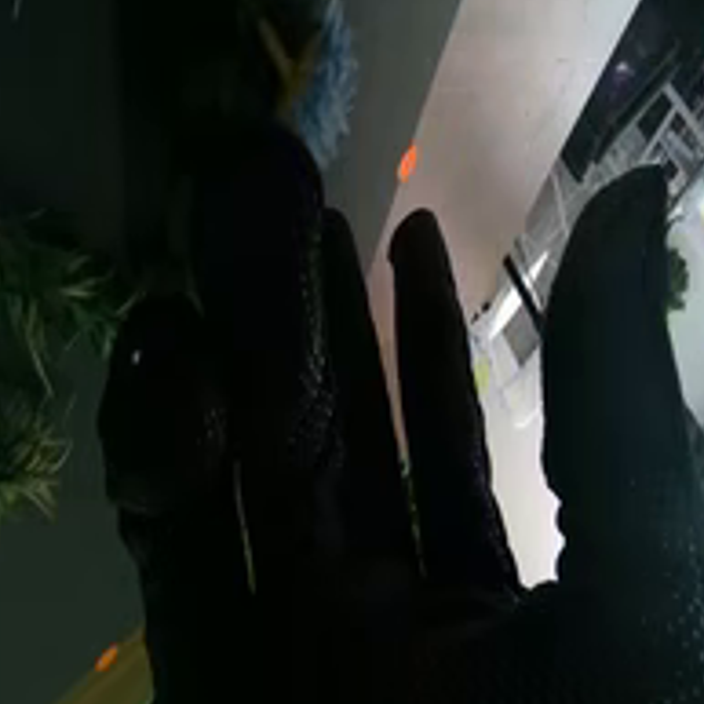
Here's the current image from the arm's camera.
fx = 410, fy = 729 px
Please give distance of the blue flower @ [326, 85] from the spot at pixel [89, 640]. Roughly is fine. Say it as you would aloud. Two hundred thirty-two millimetres.
what's the real distance the spot at pixel [687, 180] to the spot at pixel [392, 224]
Roughly is fine. Say it as you would aloud. Two thousand five hundred thirty-nine millimetres.
What's the distance to the blue flower @ [326, 85] from the camera position? Roughly is fine. Say it as you would aloud. One hundred twenty-two millimetres.
what depth is the spot at pixel [155, 184] at
Roughly is fine. Say it as you would aloud. One hundred twenty-two millimetres.
How far does the spot at pixel [687, 180] lie from the point of view of this shot? Roughly is fine. Say it as you would aloud. Two thousand sixty-nine millimetres.
Of the spot at pixel [49, 359] and the spot at pixel [432, 144], which one is farther from the camera? The spot at pixel [432, 144].
